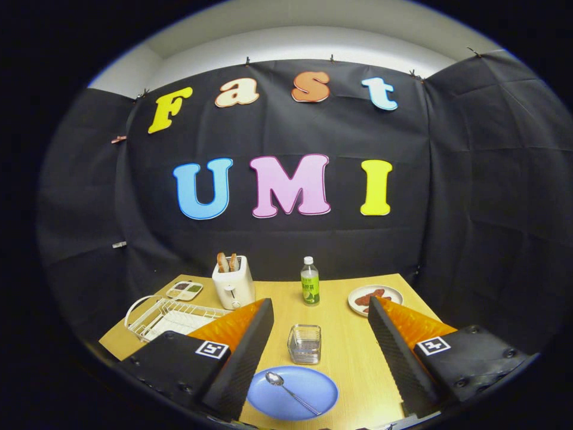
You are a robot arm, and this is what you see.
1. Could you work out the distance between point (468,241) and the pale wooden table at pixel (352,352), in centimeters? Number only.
77
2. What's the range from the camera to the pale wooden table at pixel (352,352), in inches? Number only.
14
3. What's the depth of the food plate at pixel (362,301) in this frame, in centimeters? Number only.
58
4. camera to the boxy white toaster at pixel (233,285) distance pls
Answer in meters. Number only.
0.59
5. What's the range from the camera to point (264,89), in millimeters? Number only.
779
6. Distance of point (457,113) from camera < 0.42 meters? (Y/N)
N
